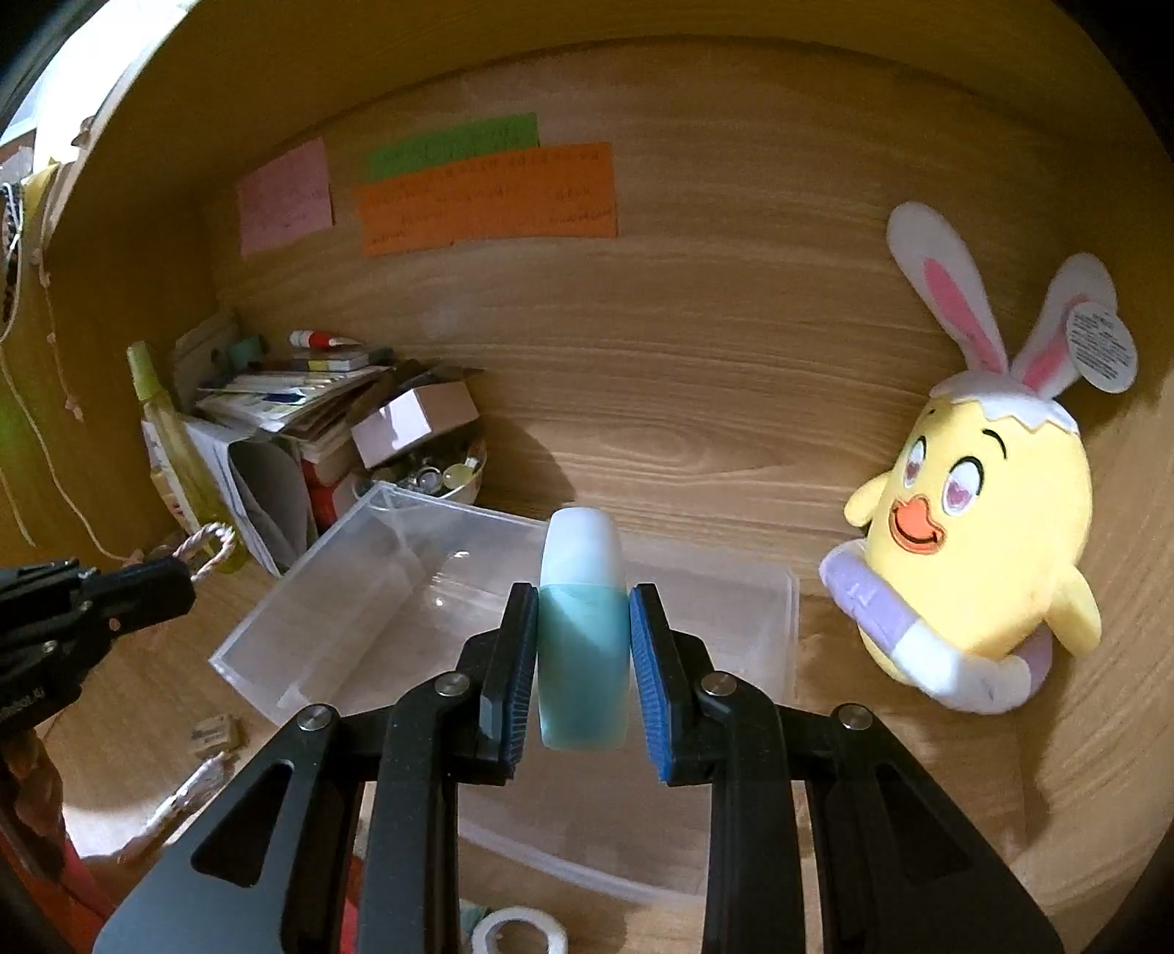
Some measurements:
> To pick up the white cap near x=580, y=551, how wide is it across? Reply in plain English.
The white cap near x=580, y=551 has a width of 0.9 inches.
> Find the distance between the white cap near x=580, y=551 and the camera. Reply in plain English.
From where the picture was taken, the white cap near x=580, y=551 is about 4.9 inches away.
